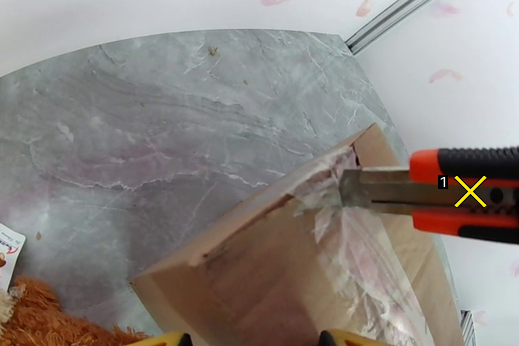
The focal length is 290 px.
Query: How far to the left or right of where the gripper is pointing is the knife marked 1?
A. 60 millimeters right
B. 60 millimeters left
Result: A
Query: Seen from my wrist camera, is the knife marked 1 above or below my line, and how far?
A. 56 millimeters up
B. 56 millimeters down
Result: A
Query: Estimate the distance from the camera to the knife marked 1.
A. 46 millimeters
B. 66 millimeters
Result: B
